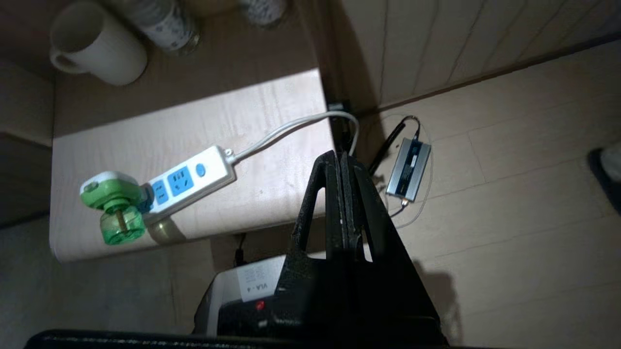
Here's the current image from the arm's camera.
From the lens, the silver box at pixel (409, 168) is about 110 centimetres away.
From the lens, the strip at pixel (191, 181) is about 45 centimetres away.
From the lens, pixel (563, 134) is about 106 centimetres away.
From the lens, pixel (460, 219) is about 108 centimetres away.
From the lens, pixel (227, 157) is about 46 centimetres away.
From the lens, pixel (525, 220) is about 103 centimetres away.
